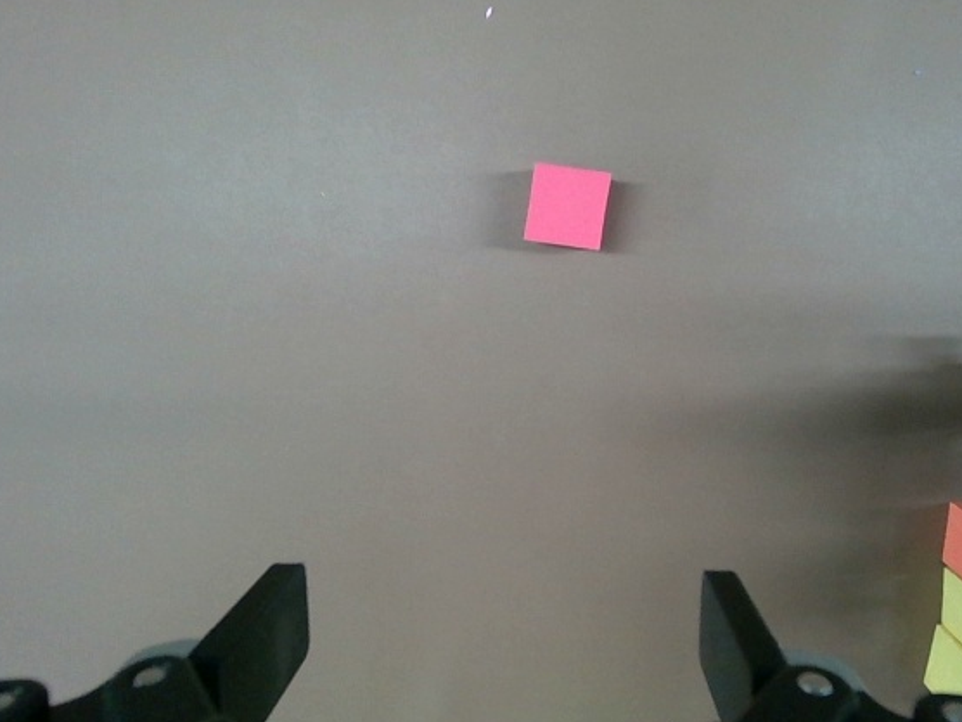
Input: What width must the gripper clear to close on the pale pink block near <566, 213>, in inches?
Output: 2.3 in
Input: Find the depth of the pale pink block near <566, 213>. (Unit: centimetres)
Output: 52.0 cm
